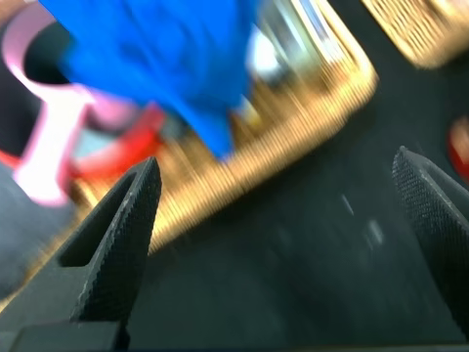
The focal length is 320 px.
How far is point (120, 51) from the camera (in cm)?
18.8
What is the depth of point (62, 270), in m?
0.072
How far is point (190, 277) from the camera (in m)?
0.268
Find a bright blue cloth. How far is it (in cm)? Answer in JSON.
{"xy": [157, 52], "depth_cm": 19.0}
